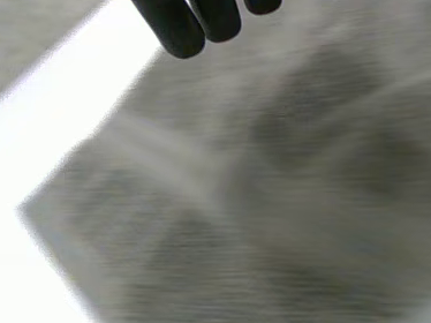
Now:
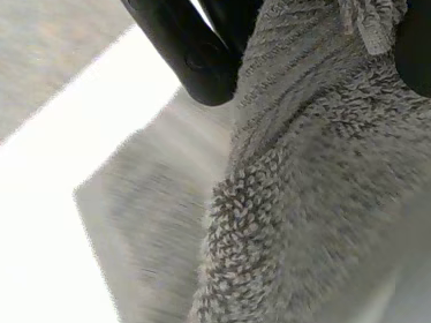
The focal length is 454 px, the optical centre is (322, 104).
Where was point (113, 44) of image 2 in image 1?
[47, 51]
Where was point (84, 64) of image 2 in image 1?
[17, 72]
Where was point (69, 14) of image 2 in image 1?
out of view
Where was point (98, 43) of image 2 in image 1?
[31, 50]
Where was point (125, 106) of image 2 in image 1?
[69, 114]
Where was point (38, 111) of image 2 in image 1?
out of view
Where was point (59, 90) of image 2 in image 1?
out of view
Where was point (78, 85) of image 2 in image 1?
[13, 95]
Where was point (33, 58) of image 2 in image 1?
out of view
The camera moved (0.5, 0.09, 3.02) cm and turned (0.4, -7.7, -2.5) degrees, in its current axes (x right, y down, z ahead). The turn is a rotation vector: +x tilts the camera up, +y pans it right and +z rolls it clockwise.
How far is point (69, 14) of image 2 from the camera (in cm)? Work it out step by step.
In image 1: out of view, so can't triangulate
Depth by eye ≈ 56.4 cm
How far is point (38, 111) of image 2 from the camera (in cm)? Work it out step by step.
In image 1: out of view, so can't triangulate
Depth by eye ≈ 57.6 cm
